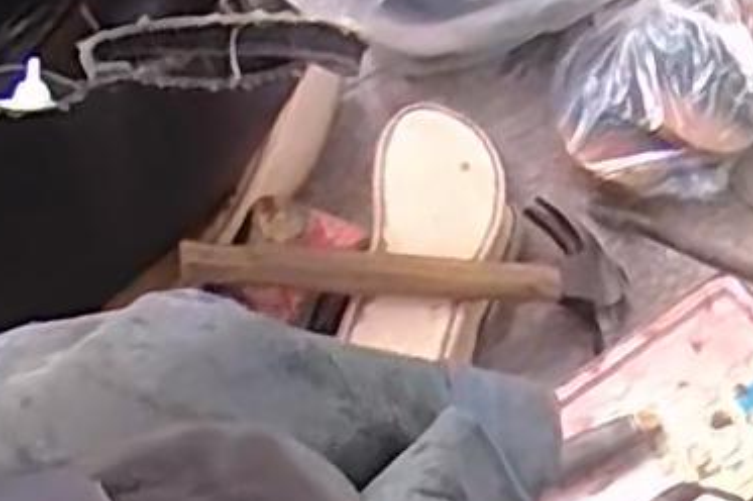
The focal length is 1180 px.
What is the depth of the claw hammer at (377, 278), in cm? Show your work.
Edges: (188, 241), (628, 311)
True size parallel to the image plane ≈ 27.8 cm
Apparent size = √((628 − 188)² + (311 − 241)²) = 446 px
Depth = focal length × true size ÷ apparent size = 1180 × 27.8 ÷ 446 = 73.6 cm
